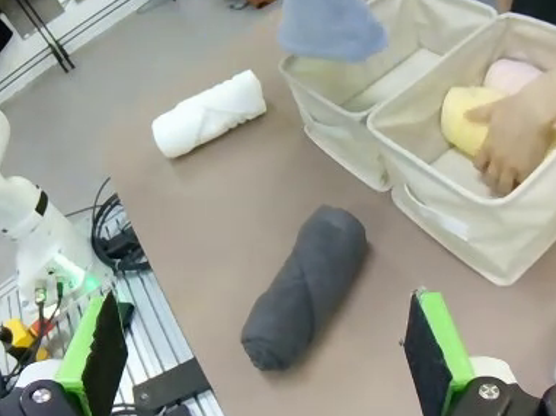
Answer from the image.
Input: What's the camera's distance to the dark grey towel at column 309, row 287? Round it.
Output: Roughly 58 cm from the viewpoint.
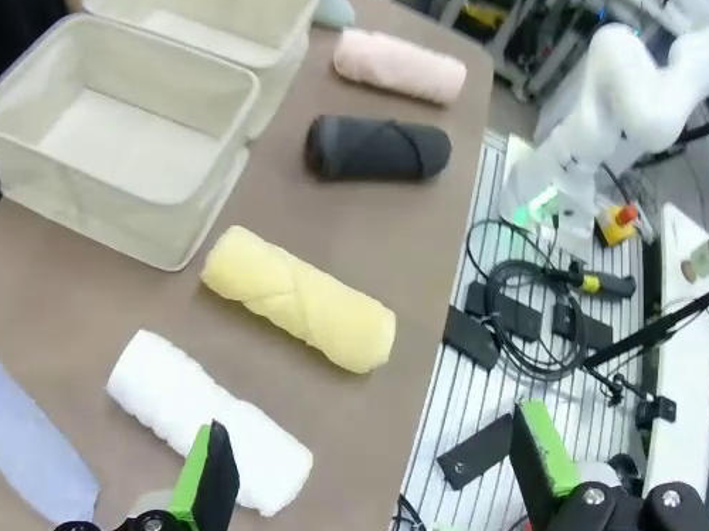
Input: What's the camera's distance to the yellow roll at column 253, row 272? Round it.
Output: Roughly 54 cm from the viewpoint.
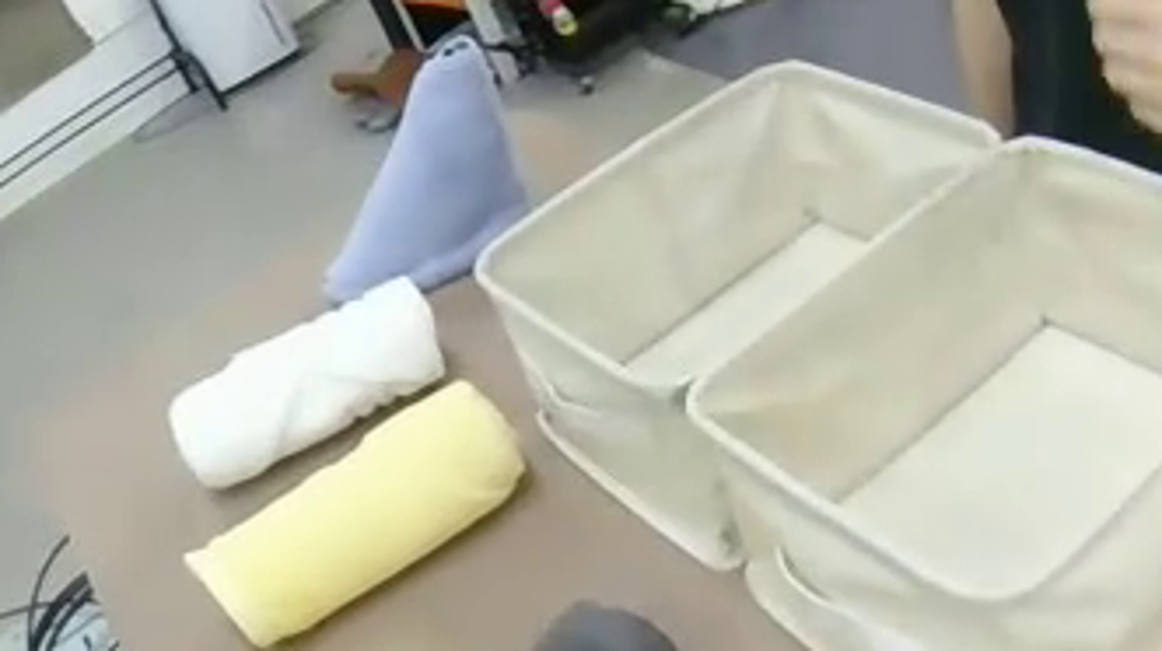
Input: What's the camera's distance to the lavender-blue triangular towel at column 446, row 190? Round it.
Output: Roughly 101 cm from the viewpoint.
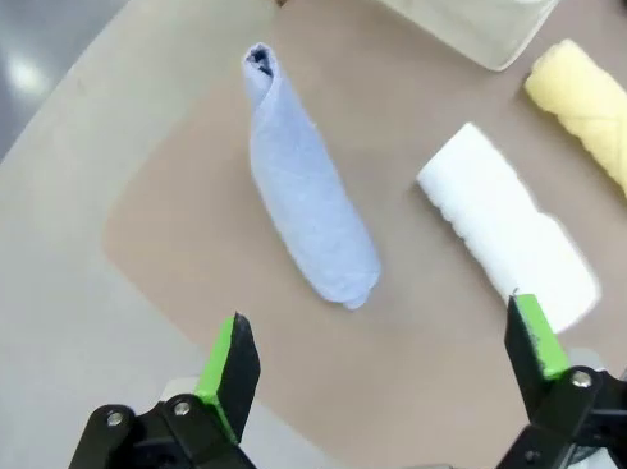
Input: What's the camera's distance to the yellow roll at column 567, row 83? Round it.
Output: Roughly 43 cm from the viewpoint.
